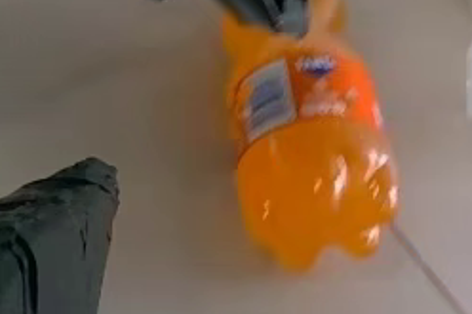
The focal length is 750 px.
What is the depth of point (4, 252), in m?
0.070
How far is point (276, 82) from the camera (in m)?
0.281
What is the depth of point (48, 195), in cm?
8.6
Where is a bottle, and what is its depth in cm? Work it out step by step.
Pixel: (305, 149)
Edge pixels: (235, 145), (381, 112)
Size in pixels = √((381 − 235)² + (145 − 112)²) = 150 px
Physical size ≈ 5.8 cm
Distance = focal length × physical size ÷ size in pixels = 750 × 5.8 ÷ 150 = 29.0 cm
